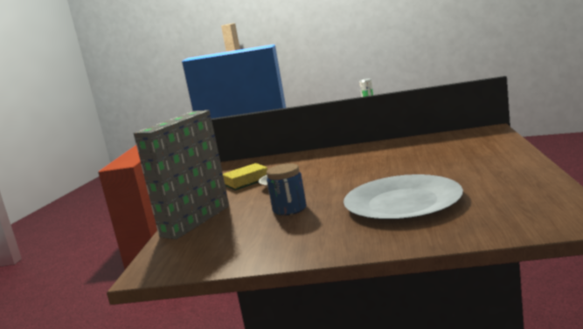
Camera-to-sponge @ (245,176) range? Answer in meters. approximately 1.57 metres
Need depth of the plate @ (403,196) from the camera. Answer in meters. approximately 1.29 metres
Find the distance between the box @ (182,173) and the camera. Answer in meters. approximately 1.30 metres
